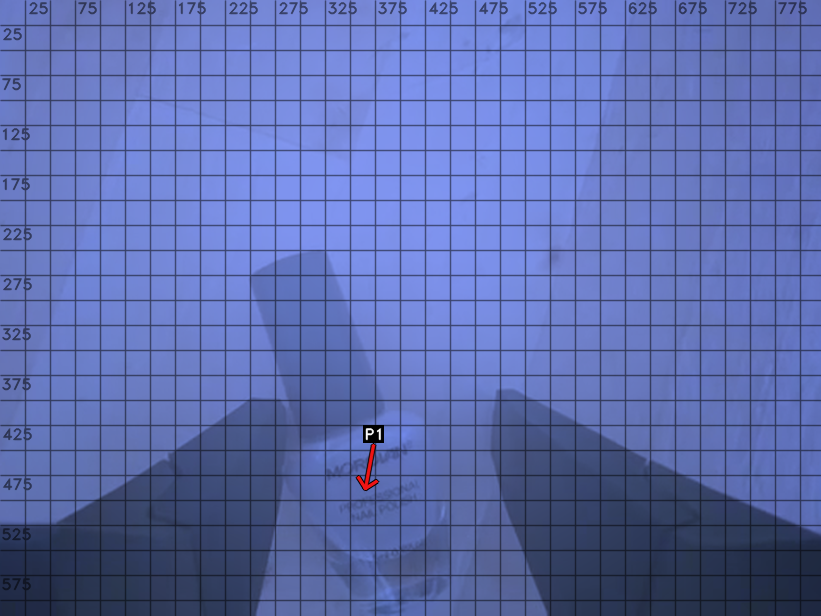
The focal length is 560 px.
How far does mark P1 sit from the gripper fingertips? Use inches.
1.1
